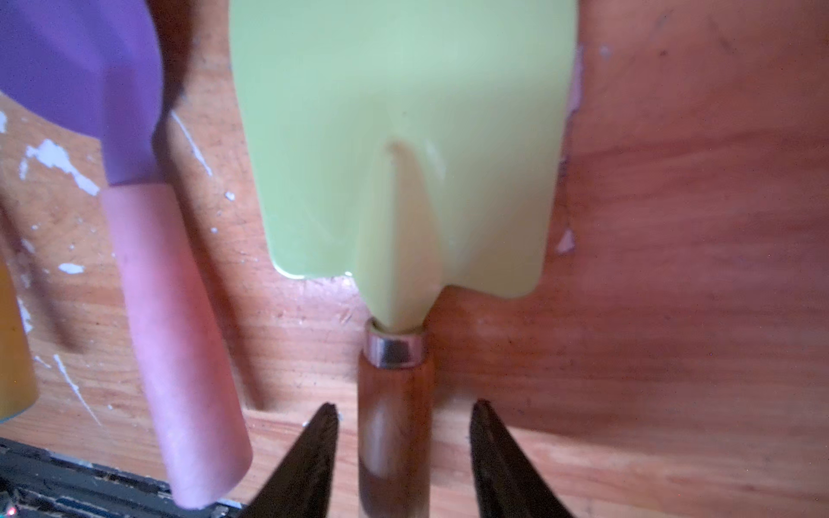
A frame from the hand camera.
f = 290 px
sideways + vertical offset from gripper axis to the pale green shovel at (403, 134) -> 0.1 cm to the left / 8.0 cm up
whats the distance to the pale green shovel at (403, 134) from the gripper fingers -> 8.1 cm
